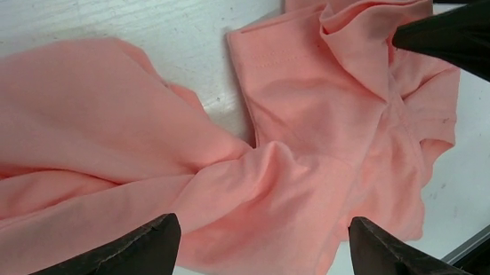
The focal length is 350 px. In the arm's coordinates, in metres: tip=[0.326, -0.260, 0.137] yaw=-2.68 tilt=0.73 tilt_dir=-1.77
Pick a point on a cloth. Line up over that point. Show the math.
Cloth: pixel (108, 147)
Going straight down, the gripper lands at: (216, 184)
Gap right in the image ≈ -0.052 m
Gap up in the image ≈ 0.024 m
Image right, in the arm's axes = (cos(yaw), sin(yaw)) = (cos(-2.68), sin(-2.68)) = (-0.895, -0.445)
Image up, in the arm's axes = (-sin(yaw), cos(yaw)) = (0.445, -0.895)
Move = gap right * image right + gap up * image up = -0.052 * (-0.895, -0.445) + 0.024 * (0.445, -0.895) = (0.057, 0.002) m
Goal = tip + move = (0.326, -0.260) + (0.057, 0.002) = (0.383, -0.258) m
Length of the move = sqrt(0.057^2 + 0.002^2) = 0.057 m
Lined up already (within 0.02 m)? 0.057 >= 0.02, so no
